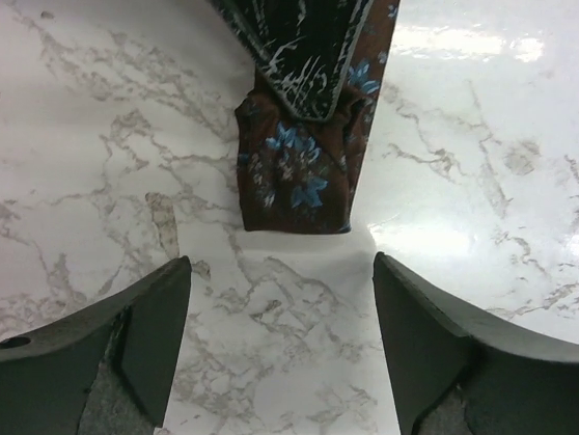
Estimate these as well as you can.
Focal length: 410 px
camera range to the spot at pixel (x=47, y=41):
13.4 cm.
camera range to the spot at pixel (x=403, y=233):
15.5 cm.
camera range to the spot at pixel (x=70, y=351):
6.8 cm.
